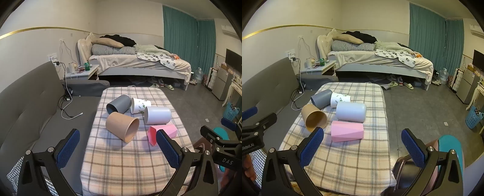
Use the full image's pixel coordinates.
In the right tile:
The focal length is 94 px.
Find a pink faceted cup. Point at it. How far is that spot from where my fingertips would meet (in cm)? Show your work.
Where the fingertips would meet: pixel (363, 126), depth ≈ 12.9 cm
Pink faceted cup: pixel (347, 131), depth ≈ 25.4 cm
Forward = object depth - fingertip depth = 25.4 - 12.9 = 12.5 cm
Right of the fingertips ≈ -4.6 cm
Down from the fingertips ≈ 4.9 cm
Distance = sqrt(forward^2 + right^2 + down^2) = sqrt(12.5^2 + (-4.6)^2 + 4.9^2) = 14.2 cm
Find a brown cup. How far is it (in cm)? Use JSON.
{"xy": [314, 117], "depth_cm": 35.2}
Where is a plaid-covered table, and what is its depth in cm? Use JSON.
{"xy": [350, 158], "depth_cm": 23.3}
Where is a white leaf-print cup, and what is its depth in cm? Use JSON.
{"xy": [340, 98], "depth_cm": 37.9}
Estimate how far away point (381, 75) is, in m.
1.89
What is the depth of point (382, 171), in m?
0.20
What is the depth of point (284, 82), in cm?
68.6
